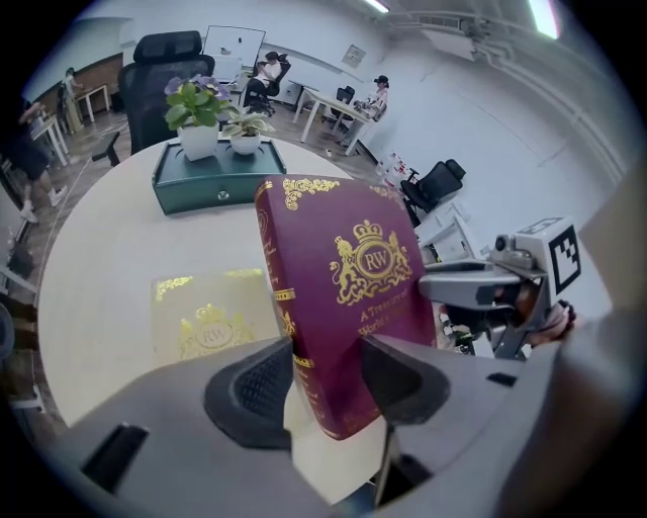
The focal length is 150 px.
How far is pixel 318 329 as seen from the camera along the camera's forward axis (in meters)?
0.092

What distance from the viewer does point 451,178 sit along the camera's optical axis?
164.7 centimetres

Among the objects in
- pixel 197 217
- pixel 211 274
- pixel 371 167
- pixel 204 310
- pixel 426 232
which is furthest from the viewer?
pixel 371 167

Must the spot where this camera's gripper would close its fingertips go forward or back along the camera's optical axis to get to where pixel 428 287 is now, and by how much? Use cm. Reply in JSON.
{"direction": "forward", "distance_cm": 2.4}

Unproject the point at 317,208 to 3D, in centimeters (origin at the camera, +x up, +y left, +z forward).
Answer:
(3.6, 0.5, 10.4)

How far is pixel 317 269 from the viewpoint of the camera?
9.8 cm

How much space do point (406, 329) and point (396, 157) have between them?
3196mm

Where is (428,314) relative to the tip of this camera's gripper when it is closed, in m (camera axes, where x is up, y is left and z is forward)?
(-0.008, -0.109, 0.039)

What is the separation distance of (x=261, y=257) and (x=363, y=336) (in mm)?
223

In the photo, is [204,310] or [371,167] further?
[371,167]

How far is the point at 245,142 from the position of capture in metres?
0.232

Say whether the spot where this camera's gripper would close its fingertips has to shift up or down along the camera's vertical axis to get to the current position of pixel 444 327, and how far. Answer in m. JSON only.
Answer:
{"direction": "down", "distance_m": 0.802}

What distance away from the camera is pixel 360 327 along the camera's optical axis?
101mm

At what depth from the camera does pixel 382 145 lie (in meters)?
2.730

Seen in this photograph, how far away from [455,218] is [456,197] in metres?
0.703

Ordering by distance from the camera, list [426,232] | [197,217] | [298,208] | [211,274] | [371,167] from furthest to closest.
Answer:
[371,167], [426,232], [197,217], [211,274], [298,208]

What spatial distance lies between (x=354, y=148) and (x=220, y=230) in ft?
12.195

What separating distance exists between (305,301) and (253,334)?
11.9cm

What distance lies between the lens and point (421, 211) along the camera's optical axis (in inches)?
87.45

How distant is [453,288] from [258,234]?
0.307 m

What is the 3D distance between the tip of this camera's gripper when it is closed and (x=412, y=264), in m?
0.106

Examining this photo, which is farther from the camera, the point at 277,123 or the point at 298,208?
the point at 277,123

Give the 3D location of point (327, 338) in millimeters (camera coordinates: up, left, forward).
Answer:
(-51, -1, 93)

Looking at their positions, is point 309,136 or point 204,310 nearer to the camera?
point 204,310

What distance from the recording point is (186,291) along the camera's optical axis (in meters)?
0.147

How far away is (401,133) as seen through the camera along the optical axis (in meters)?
2.301

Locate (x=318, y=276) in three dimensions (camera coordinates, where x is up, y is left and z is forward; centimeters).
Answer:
(-1.1, 0.4, 9.7)
